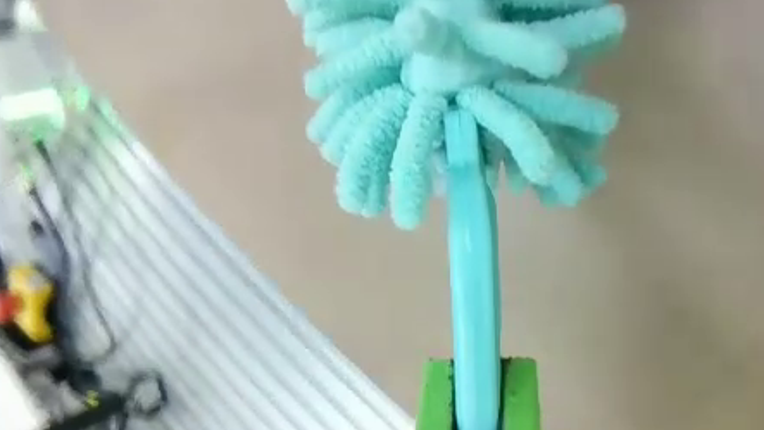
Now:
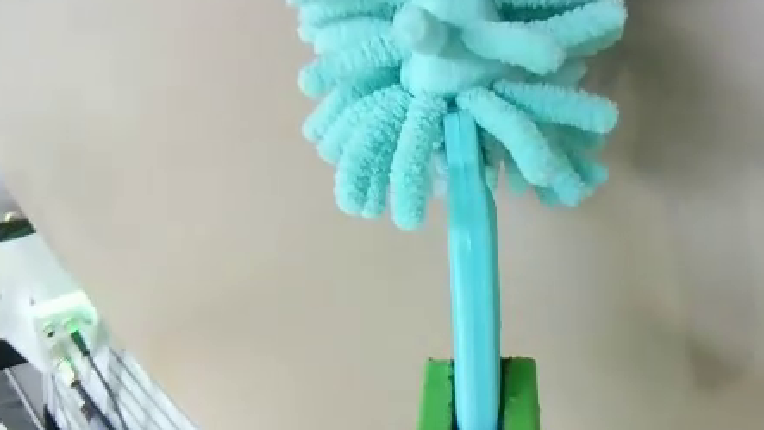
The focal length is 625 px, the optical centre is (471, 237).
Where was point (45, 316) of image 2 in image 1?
[11, 121]
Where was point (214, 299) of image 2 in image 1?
[241, 63]
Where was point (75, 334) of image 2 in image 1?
[38, 142]
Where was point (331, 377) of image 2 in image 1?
hidden
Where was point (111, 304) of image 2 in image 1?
[115, 79]
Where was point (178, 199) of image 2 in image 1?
out of view
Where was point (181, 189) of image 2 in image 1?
out of view
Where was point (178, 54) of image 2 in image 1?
out of view
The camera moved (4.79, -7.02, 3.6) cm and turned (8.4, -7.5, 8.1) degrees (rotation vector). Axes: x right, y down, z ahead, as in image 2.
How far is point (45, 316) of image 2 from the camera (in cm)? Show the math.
Same point in image 1: (11, 121)
Lens distortion: too large to triangulate
Depth ≈ 62.9 cm
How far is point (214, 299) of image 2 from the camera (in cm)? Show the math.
Same point in image 1: (241, 63)
Lens distortion: too large to triangulate
Depth ≈ 33.9 cm
